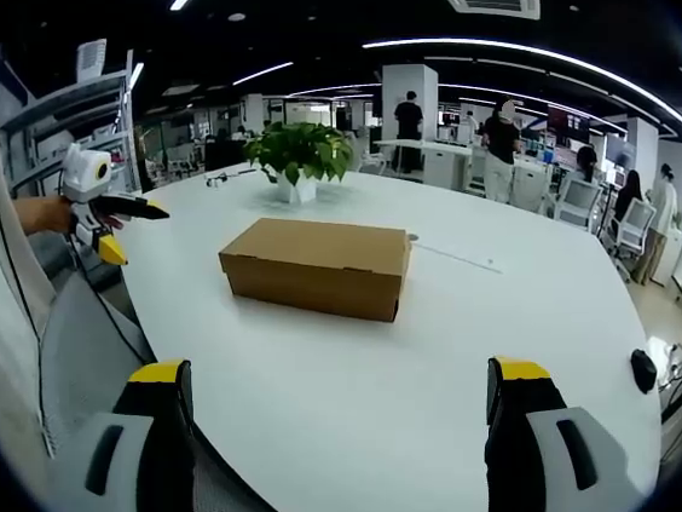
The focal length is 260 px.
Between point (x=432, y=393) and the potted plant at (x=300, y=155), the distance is 74.3 cm.
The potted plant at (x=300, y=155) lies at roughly 76.8 cm from the camera.
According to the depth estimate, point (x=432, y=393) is 26.7 cm from the camera.
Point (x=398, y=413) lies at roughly 24.9 cm from the camera.
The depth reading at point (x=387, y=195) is 95.3 cm.
